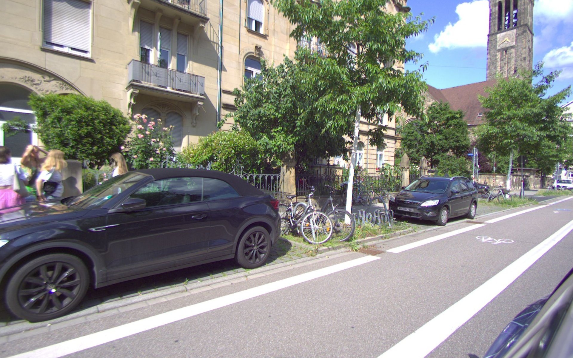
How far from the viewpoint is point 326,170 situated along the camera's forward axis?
18.1m

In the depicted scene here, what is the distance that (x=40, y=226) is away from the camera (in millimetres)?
2992

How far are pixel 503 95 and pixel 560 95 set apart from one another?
2.81 meters

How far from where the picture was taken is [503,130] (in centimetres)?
1933

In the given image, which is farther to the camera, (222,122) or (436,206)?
(222,122)

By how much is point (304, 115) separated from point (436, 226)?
525 cm

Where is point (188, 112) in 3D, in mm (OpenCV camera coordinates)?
(-4589, -2993, 14494)

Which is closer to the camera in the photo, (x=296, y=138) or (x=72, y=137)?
(x=72, y=137)

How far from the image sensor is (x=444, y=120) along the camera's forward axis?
134ft

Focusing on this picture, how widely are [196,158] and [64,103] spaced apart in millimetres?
3806

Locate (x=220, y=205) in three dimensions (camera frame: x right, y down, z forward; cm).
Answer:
(-89, 41, 427)

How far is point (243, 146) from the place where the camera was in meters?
9.96

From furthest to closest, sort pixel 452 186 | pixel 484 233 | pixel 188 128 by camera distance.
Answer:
pixel 188 128, pixel 452 186, pixel 484 233

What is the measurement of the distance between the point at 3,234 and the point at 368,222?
7158 millimetres

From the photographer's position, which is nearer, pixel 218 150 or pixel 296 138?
pixel 218 150

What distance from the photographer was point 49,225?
9.80 feet

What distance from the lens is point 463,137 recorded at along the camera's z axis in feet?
125

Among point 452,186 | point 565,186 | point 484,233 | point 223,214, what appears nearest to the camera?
point 223,214

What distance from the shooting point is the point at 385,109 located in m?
6.22

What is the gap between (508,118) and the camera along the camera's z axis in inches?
732

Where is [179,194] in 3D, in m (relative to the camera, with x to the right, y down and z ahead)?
(-1.85, 0.33, 5.33)

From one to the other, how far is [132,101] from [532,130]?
66.8ft

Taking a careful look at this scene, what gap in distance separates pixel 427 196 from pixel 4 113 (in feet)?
48.6
